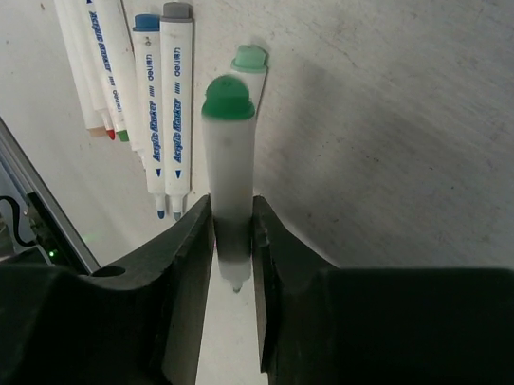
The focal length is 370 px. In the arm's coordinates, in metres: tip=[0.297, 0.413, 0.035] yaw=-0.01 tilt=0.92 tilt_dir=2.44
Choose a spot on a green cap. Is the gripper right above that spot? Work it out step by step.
Green cap: at (228, 101)
Spot straight below the gripper: (259, 194)
Error right in the image ≈ 0.038 m (measured in the arm's xy plane; from this camera angle, the point appears left of the landing spot)
Error up in the image ≈ 0.052 m
Image right, in the arm's axes = (cos(yaw), sin(yaw)) = (cos(-0.01), sin(-0.01)) = (1.000, -0.010)
Image up, in the arm's axes = (-sin(yaw), cos(yaw)) = (0.010, 1.000)
Move = error right × image right + error up × image up = 0.038 × (1.000, -0.010) + 0.052 × (0.010, 1.000) = (0.039, 0.052) m
Target = tip + move = (0.297, 0.413) + (0.039, 0.052) = (0.336, 0.465) m
Length of the move = √(0.039² + 0.052²) = 0.065 m
Lined up (within 0.02 m)? 0.065 ≥ 0.02, so no
